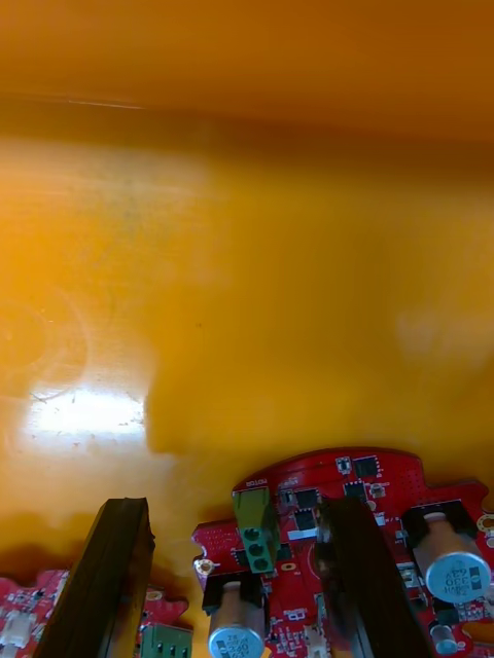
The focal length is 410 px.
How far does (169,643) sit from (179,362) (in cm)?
11.0

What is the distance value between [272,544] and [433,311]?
0.07m

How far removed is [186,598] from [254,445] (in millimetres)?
71

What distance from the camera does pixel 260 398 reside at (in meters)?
0.11

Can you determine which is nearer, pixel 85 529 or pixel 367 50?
pixel 367 50

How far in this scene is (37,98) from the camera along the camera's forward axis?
0.262 feet

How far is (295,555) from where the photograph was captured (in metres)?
0.12

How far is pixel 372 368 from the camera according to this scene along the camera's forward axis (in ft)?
0.33

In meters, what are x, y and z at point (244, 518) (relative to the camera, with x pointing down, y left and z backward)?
(0.053, -0.002, -0.107)

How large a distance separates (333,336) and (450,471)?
0.182ft

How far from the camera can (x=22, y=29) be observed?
0.07 m

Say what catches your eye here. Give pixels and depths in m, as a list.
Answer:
- red board (325, 475): 0.113 m

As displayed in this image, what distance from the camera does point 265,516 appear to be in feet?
0.35

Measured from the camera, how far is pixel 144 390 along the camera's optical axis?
0.11 metres

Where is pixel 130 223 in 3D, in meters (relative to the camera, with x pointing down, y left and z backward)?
(-0.021, 0.024, -0.089)

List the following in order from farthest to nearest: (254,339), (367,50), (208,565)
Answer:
1. (208,565)
2. (254,339)
3. (367,50)

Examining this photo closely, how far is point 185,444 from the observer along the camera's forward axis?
0.11 m

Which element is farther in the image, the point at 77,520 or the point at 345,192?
the point at 77,520
